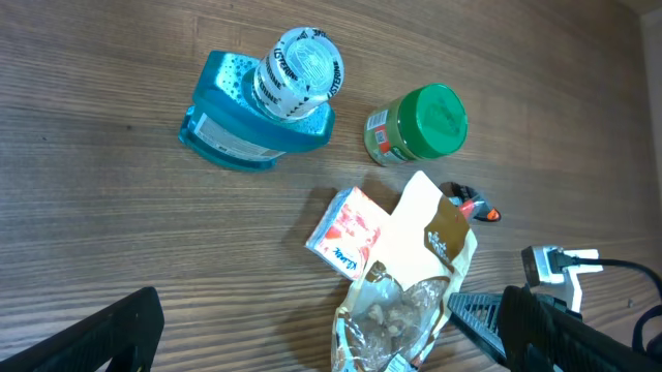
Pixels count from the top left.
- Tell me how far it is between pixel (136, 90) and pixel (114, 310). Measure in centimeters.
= 23.4
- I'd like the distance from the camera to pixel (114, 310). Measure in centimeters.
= 7.7
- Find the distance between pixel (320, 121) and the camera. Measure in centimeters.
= 17.8
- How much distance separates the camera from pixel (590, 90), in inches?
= 24.5
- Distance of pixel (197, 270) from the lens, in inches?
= 10.6
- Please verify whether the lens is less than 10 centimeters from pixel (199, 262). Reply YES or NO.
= NO
